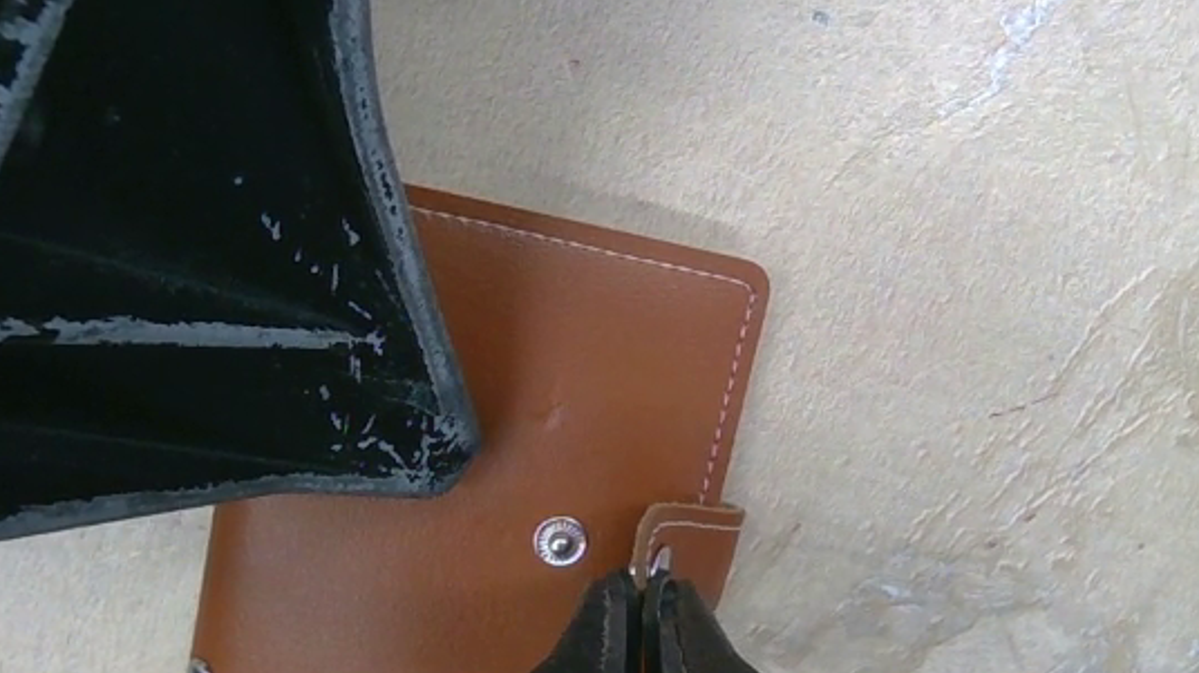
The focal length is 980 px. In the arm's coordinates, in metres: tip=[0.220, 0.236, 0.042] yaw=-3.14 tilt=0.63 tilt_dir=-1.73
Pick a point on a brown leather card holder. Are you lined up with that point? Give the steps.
Brown leather card holder: pixel (388, 607)
Where the gripper would land if lowered straight down: (636, 532)
Offset right in the image ≈ -0.042 m
Offset up in the image ≈ -0.013 m
Image right, in the arm's axes = (cos(yaw), sin(yaw)) = (cos(-3.14), sin(-3.14)) = (-1.000, -0.002)
Image up, in the arm's axes = (-sin(yaw), cos(yaw)) = (0.002, -1.000)
Move = offset right × image right + offset up × image up = -0.042 × (-1.000, -0.002) + (-0.013) × (0.002, -1.000) = (0.042, 0.013) m
Target = tip + move = (0.220, 0.236) + (0.042, 0.013) = (0.262, 0.249) m
Length of the move = √(0.042² + 0.013²) = 0.044 m
Lined up (within 0.02 m)? 0.044 ≥ 0.02, so no
